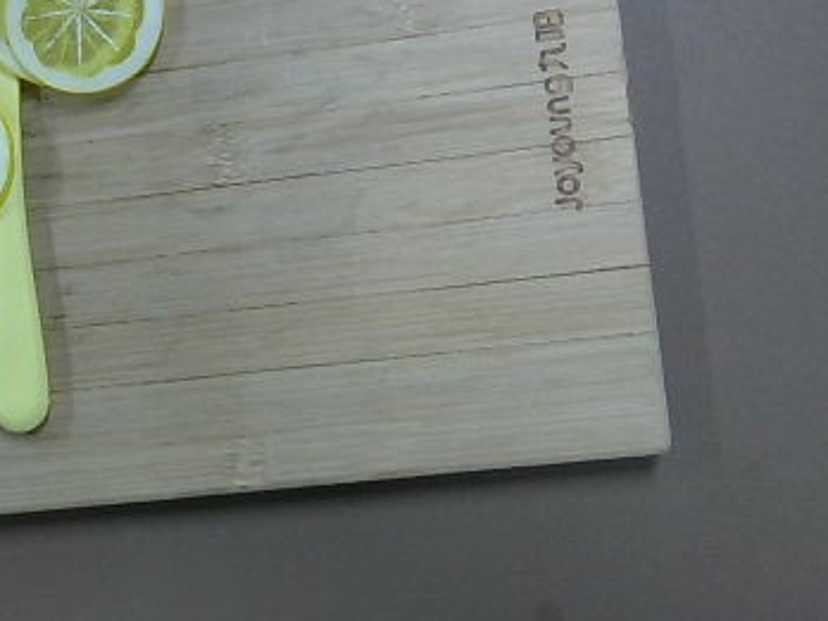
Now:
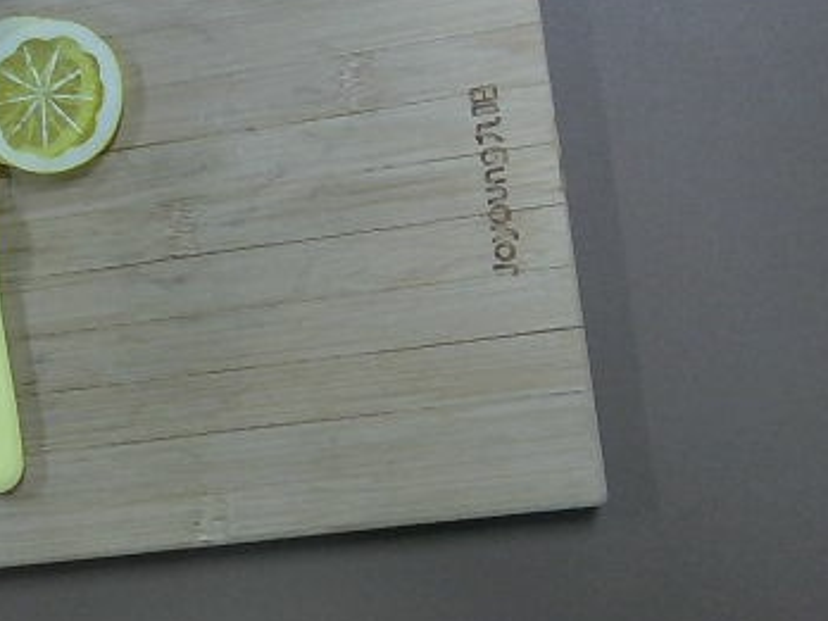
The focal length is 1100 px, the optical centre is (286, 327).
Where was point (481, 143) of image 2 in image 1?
[545, 71]
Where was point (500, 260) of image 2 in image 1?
[563, 194]
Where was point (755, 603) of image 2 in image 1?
[821, 559]
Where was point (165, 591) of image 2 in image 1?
[195, 541]
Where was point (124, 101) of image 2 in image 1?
[165, 19]
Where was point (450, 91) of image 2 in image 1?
[513, 15]
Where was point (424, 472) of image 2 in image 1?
[477, 416]
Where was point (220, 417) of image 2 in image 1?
[260, 356]
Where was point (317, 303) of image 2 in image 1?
[367, 236]
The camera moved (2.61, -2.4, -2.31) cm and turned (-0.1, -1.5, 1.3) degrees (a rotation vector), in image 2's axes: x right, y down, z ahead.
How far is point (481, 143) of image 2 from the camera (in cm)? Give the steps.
Same point in image 1: (545, 71)
Lens distortion: small
With the camera's turn undone = (545, 71) rotated by (0.1, 1.5, -1.3) degrees = (570, 61)
Shift in x = 570 - 481 = 89 px
Pixels from centre = 570 - 286 = 284 px
Depth = (focal length × move right - pixels from centre × move ahead) / shift = (1100 × 2.61 - 284 × (-2.31)) / 89 = (2871 - (-656.04)) / 89 = 3527.04 / 89 = 39.6 cm
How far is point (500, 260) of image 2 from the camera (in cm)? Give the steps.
Same point in image 1: (563, 194)
Lens distortion: small
With the camera's turn undone = (563, 194) rotated by (0.1, 1.5, -1.3) degrees = (591, 184)
Shift in x = 591 - 500 = 91 px
Pixels from centre = 591 - 286 = 305 px
Depth = (focal length × move right - pixels from centre × move ahead) / shift = (1100 × 2.61 - 305 × (-2.31)) / 91 = (2871 - (-704.55)) / 91 = 3575.55 / 91 = 39.3 cm
